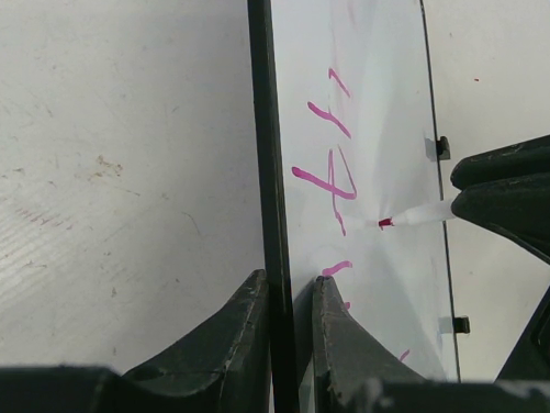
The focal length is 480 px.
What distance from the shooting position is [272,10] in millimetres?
145

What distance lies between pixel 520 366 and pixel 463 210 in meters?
0.350

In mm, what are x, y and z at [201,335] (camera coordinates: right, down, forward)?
(-14, 25, 94)

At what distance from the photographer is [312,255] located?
0.491 ft

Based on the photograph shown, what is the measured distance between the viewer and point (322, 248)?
158 mm

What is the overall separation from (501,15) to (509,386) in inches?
23.57

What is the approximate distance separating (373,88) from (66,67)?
183mm

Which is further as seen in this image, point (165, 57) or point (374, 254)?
point (165, 57)

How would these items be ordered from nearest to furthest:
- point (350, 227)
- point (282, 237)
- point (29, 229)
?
point (282, 237) → point (350, 227) → point (29, 229)

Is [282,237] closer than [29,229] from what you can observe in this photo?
Yes

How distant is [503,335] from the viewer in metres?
0.443

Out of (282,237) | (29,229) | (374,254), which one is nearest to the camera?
(282,237)

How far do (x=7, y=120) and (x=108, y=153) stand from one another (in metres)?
0.054

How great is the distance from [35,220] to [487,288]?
386 millimetres

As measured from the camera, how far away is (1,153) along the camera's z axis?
27.0cm

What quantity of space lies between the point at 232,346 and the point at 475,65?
49.1cm

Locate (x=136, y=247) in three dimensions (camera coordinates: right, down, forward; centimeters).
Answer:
(-8.3, 2.5, 29.5)

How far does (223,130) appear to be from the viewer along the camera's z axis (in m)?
0.337

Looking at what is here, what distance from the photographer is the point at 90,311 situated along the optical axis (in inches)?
10.86

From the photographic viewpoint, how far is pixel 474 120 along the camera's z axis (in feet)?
1.555

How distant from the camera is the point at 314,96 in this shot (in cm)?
16.8

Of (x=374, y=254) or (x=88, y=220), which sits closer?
(x=374, y=254)

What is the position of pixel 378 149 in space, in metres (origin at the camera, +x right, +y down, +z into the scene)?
(0.052, -0.028, 0.234)
